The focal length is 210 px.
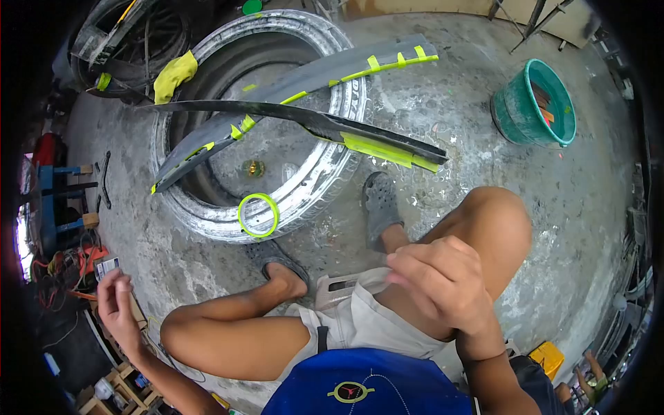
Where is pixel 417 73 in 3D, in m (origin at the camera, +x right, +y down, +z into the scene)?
(0.262, -0.491, 0.562)

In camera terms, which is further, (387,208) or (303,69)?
(387,208)

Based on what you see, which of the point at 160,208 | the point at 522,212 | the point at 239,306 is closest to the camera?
the point at 522,212

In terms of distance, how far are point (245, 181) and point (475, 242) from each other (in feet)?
2.236

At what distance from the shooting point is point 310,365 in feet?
1.031

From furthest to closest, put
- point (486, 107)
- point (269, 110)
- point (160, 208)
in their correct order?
point (160, 208)
point (486, 107)
point (269, 110)

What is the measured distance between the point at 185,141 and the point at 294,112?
1.018 feet

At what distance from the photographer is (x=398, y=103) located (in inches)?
23.19

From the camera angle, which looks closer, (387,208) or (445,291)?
(445,291)

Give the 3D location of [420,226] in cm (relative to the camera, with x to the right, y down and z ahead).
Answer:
(25.8, 2.7, 65.2)

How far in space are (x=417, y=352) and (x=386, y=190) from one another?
40.8 cm

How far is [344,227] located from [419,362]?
44.9cm

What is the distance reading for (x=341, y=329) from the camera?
0.392 m

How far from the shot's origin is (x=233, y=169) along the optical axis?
66.4 cm

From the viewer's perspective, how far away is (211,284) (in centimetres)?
74.9

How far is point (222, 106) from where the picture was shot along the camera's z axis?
33.1 centimetres

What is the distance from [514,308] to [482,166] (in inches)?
25.71

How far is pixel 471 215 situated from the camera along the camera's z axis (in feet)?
0.774

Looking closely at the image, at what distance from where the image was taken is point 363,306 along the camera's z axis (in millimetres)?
386

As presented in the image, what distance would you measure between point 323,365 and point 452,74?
919 millimetres

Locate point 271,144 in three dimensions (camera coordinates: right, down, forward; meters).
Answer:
(-0.225, -0.242, 0.647)

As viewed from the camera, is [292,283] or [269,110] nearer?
[269,110]

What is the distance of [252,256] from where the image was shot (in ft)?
2.191
